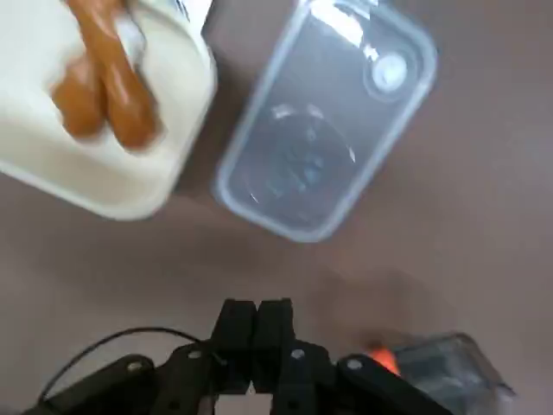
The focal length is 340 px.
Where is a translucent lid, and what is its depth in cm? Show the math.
Position in the image: (344, 82)
Opposite edges: (259, 83), (390, 148)
Apparent size = √((390 − 259)² + (148 − 83)²) = 146 px
Real size ≈ 11.7 cm
Depth = focal length × real size / apparent size = 340 × 11.7 / 146 = 27.2 cm
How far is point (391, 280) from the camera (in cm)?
33.2
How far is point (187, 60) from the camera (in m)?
0.19
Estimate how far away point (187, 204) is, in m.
0.30
